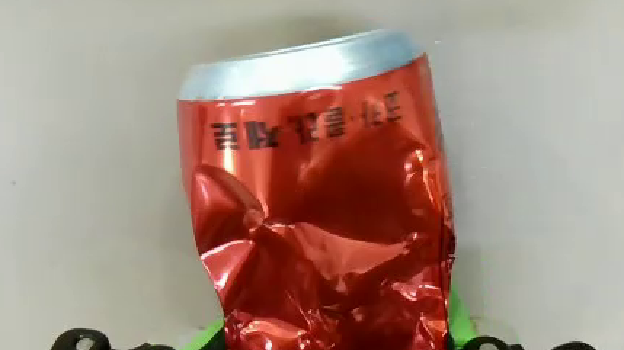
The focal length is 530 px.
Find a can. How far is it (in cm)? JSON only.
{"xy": [313, 153], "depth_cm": 9.8}
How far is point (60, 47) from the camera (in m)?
0.142
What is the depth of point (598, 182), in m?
0.149
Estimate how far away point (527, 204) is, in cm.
15.0
